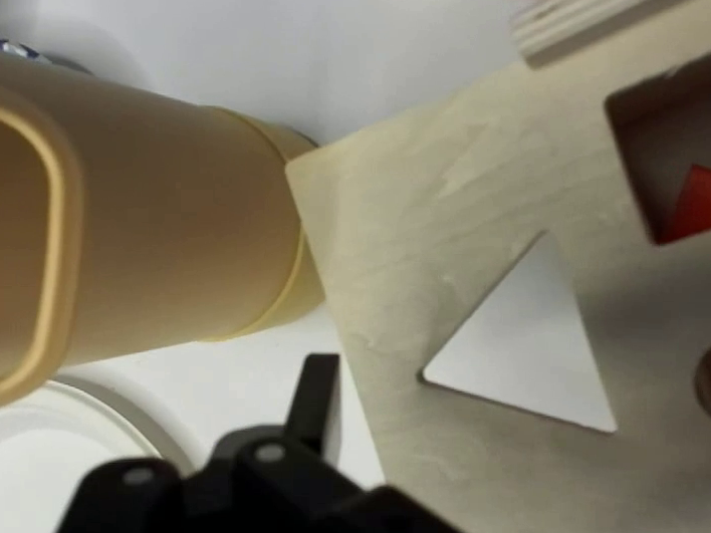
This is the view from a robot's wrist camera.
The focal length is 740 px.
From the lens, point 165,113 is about 23.8 centimetres away.
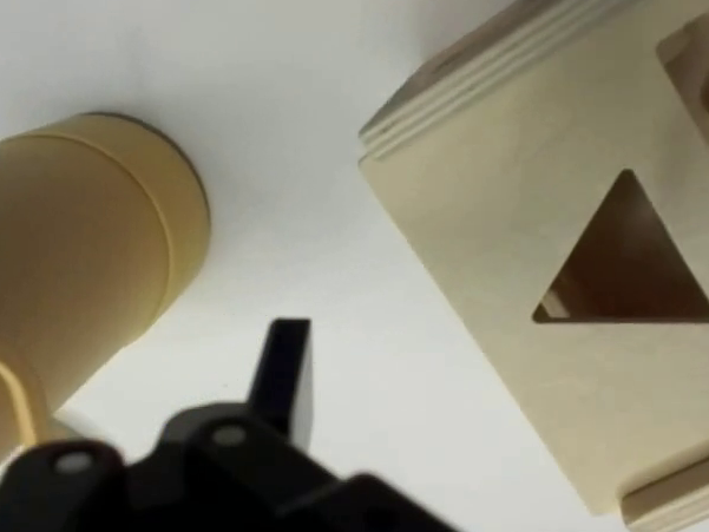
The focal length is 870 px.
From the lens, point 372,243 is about 38.1 centimetres away.
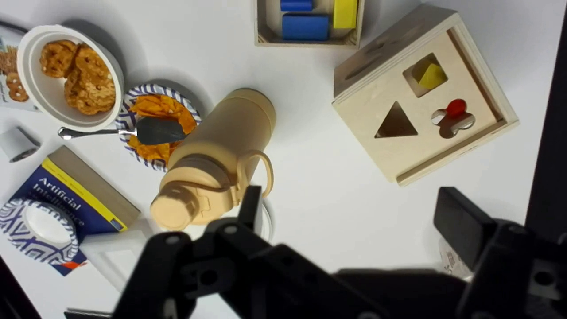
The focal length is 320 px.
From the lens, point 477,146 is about 35.3 centimetres away.
